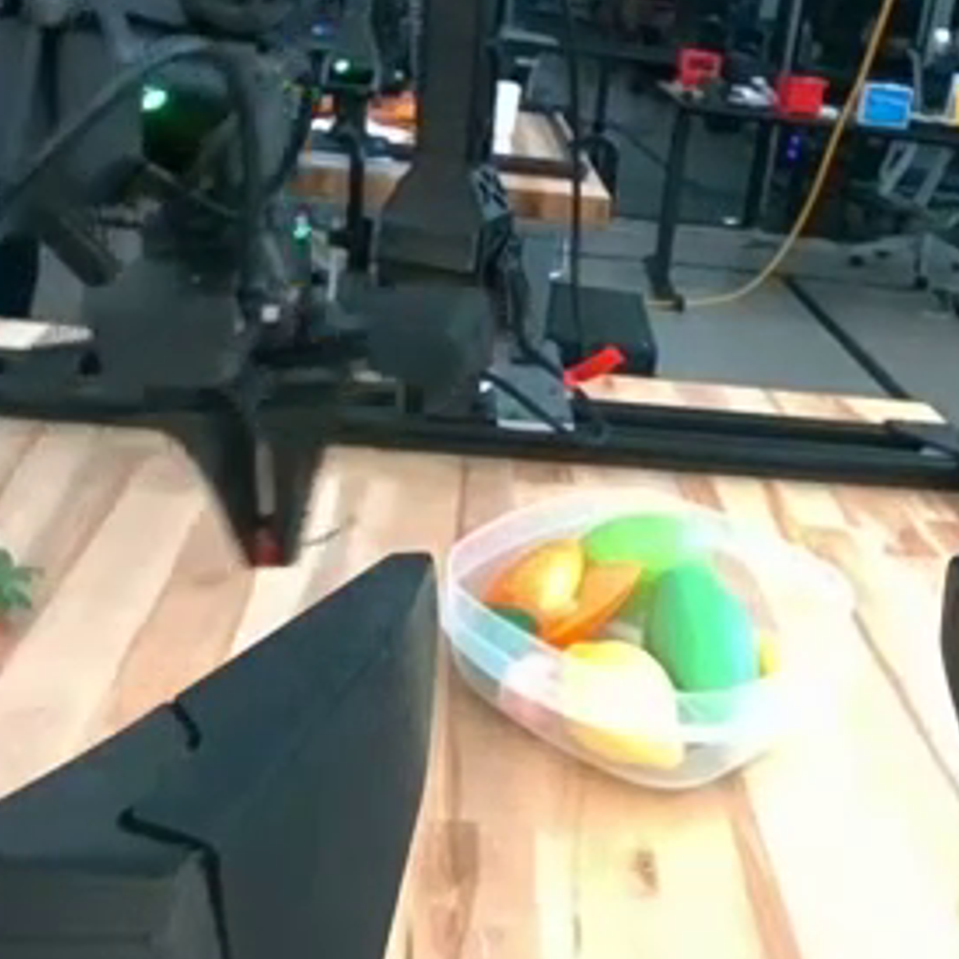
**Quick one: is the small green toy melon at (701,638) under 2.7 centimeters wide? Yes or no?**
no

